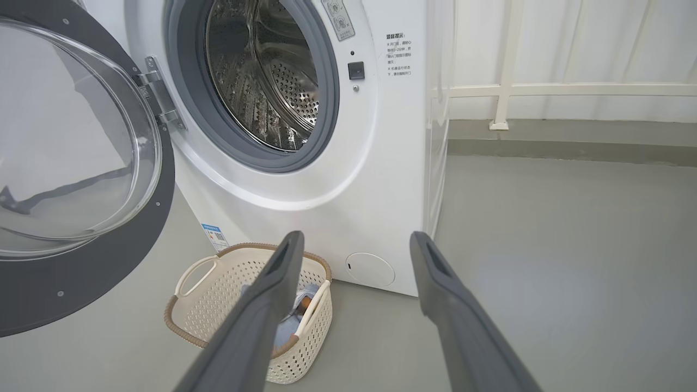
Please estimate how far the spot at pixel [285, 182] lies from the spot at pixel [182, 289]. Answer in cm. Round it. Don't use digits.
Answer:
Twenty-eight centimetres
How far is the spot at pixel [428, 143] from me, looking through this camera? Answer in cm. Round it. Don't use digits.
Answer:
Thirty-seven centimetres
Camera distance of the spot at pixel [350, 167]? Answer in cm. Round it. Don't use digits.
Answer:
Forty-four centimetres
Kindly provide the distance between the spot at pixel [184, 223] and the spot at pixel [350, 167]. Answer in cm. Round it. Don't use digits.
Answer:
Eighty centimetres
How much farther from the camera is the spot at pixel [182, 289] than the spot at pixel [365, 95]? Answer in cm. Round it. Don't use digits.
Answer:
Thirteen centimetres
Tell me the distance between the camera and the spot at pixel [184, 223]. Answer in cm. Round it. Don't use digits.
Answer:
Ninety-five centimetres
How far is the spot at pixel [215, 118] located from the spot at pixel [365, 95]? Answer in cm. Round it. Don't use digits.
Answer:
Thirty-one centimetres
What's the z-distance of the spot at pixel [215, 118] from the camera? Answer in cm. Round it. Don't use digits.
Answer:
Fifty-one centimetres
